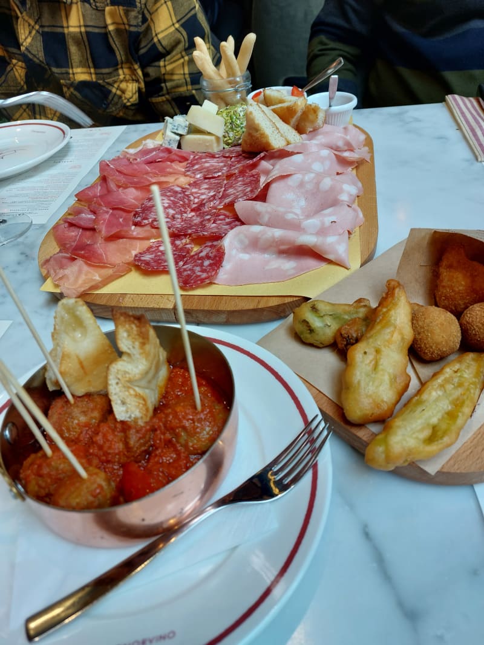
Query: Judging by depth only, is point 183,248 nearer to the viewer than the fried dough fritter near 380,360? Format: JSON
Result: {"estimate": false}
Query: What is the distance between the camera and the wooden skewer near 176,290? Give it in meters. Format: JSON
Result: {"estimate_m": 0.284}
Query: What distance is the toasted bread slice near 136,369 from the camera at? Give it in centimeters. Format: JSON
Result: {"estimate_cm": 31.4}
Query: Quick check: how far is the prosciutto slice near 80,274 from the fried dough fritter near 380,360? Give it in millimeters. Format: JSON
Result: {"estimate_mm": 300}
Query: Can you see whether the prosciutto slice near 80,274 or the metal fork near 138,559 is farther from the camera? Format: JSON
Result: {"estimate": "prosciutto slice"}
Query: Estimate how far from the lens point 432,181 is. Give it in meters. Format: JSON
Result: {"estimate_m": 0.665}
